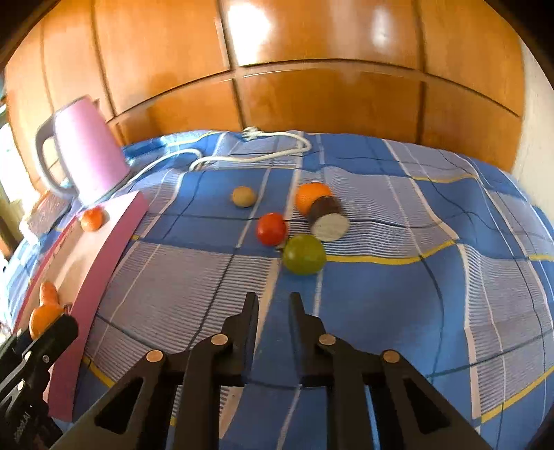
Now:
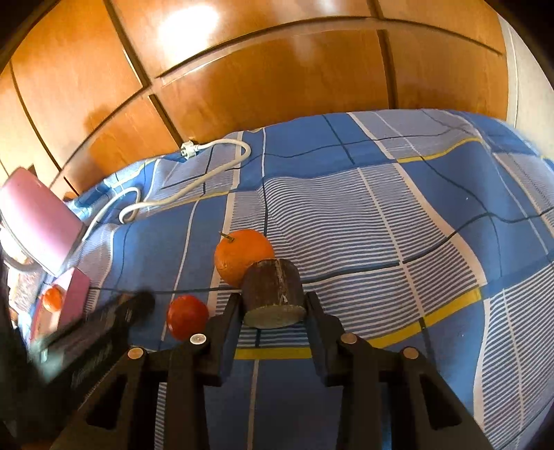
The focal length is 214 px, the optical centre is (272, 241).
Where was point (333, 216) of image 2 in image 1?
[368, 196]
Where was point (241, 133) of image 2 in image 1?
[301, 132]
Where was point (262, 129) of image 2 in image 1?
[317, 134]
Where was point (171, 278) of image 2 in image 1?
[247, 212]
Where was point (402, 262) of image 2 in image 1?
[409, 227]
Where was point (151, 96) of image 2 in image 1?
[231, 80]
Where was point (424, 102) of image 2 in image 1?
[442, 145]
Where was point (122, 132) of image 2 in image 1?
[195, 101]
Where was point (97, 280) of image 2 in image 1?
[156, 208]
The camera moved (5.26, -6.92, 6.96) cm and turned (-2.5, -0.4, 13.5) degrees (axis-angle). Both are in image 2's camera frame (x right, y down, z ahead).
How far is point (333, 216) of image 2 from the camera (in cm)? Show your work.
Same point in image 1: (368, 196)
Lens distortion: too large to triangulate
Depth by eye ≈ 15.7 cm
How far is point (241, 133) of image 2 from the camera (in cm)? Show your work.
Same point in image 1: (301, 132)
Lens distortion: too large to triangulate
Depth by eye ≈ 29.0 cm
